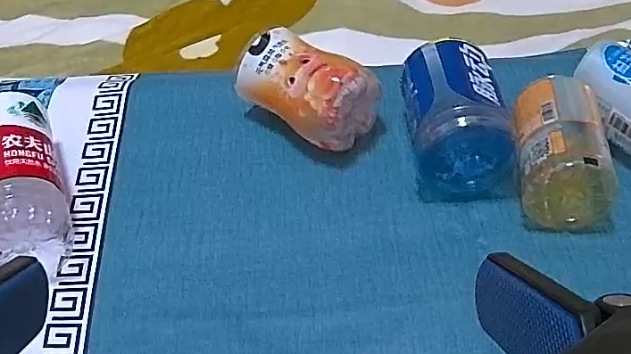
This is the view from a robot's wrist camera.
> The blue bottle at 456,121 stays put; if you carried the amber bottle at 566,154 there, would you move it right or left across the image?
Left.
> Looking at this image, is the orange-label bottle at 311,92 too wide for a gripper whose fingers open to 10 cm? Reply YES or NO.
NO.
> Is the blue bottle at 456,121 too big across to fit between gripper fingers set to 3.2 cm? Reply YES or NO.
YES.
> Which side of the image would the orange-label bottle at 311,92 move toward on its way to the amber bottle at 566,154, the left or the right?
Right.
> The orange-label bottle at 311,92 doesn't move. Which direction in the frame, up or down, does the amber bottle at 566,154 have to travel to reach it?
Up.
